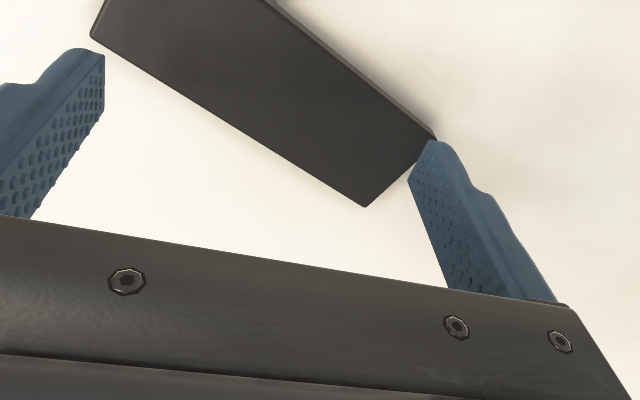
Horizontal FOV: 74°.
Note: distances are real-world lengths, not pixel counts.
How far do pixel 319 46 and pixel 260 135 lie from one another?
0.149ft

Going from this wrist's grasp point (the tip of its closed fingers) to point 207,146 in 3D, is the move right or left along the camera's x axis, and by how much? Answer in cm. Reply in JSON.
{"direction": "left", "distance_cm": 3.7}

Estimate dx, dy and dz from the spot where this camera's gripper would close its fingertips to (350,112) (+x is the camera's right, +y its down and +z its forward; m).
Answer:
(0.029, -0.011, 0.031)

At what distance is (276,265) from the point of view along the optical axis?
2.65 inches

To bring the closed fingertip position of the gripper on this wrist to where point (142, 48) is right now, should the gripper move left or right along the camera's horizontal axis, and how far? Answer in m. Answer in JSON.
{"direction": "left", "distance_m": 0.050}

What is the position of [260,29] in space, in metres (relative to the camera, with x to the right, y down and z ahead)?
(-0.022, -0.063, 0.157)

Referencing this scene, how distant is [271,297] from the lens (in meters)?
0.06

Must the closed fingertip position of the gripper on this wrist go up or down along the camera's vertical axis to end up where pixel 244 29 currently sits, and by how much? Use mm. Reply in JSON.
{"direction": "up", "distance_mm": 36}

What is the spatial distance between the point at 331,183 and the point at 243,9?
0.09 metres

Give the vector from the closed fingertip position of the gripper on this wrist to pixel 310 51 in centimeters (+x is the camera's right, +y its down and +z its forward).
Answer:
(1.2, -3.1, 1.4)

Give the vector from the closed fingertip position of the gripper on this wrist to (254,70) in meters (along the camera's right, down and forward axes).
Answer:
(-0.010, -0.024, 0.017)

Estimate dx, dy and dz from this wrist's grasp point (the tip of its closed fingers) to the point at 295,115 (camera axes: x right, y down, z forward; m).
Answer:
(0.005, -0.009, 0.030)

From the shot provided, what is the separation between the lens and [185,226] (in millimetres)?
230

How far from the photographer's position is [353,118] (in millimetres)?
183

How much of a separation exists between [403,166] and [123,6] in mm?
130

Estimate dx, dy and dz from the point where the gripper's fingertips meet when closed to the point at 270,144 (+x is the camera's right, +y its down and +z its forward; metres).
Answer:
(-0.006, 0.002, 0.038)

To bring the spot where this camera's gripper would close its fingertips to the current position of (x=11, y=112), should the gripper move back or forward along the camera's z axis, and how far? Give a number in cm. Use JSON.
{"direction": "back", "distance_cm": 5.5}

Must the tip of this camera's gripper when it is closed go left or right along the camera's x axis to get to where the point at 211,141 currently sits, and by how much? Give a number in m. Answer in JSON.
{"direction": "left", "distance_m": 0.035}

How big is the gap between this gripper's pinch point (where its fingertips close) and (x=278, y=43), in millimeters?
35

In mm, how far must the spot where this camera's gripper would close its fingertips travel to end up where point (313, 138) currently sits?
40
